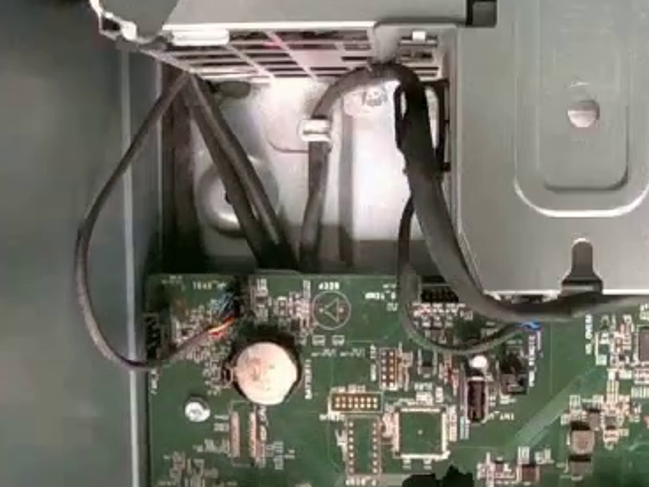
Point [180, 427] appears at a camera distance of 23.3 centimeters.
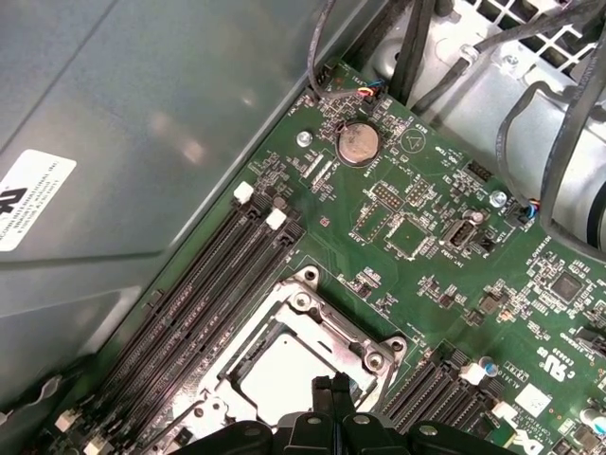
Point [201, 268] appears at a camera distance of 19.6 centimeters.
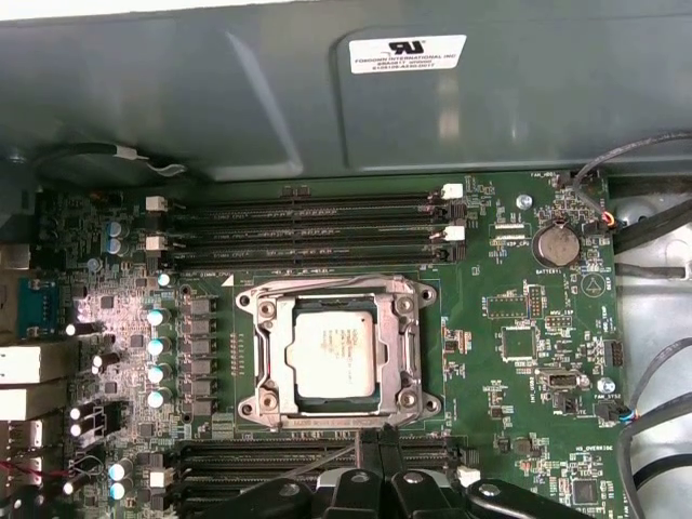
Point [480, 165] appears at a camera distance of 21.6 centimeters.
